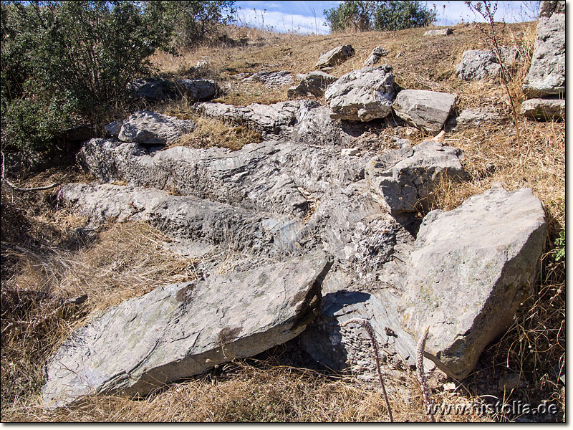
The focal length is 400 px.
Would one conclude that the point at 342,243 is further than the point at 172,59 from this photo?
No

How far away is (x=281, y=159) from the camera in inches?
205

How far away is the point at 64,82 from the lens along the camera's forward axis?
684 cm

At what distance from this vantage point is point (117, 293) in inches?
176

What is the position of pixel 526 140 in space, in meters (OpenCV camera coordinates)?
(2.41, -0.75, 4.03)

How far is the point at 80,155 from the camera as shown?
693 centimetres

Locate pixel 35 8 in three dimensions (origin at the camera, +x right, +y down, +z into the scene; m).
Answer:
(-4.23, -3.49, 6.78)

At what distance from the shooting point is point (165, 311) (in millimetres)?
3838

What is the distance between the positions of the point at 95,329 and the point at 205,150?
9.08 feet

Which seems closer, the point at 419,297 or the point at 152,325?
the point at 419,297

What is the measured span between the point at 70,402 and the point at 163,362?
93 cm

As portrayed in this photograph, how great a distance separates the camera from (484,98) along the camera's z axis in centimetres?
465

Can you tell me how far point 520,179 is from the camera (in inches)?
143

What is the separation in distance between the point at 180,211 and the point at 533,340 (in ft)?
13.2

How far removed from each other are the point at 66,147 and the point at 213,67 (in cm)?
340

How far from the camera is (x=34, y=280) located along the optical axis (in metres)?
4.73

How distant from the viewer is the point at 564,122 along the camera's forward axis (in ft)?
13.0

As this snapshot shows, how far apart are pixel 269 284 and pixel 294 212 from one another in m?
1.16

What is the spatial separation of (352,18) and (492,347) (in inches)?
422

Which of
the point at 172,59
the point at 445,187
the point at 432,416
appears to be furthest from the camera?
the point at 172,59

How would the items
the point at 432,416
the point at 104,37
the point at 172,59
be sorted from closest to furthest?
the point at 432,416 < the point at 104,37 < the point at 172,59

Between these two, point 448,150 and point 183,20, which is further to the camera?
point 183,20

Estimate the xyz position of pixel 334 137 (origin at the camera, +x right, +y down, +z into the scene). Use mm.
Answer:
(622, -1000, 5172)
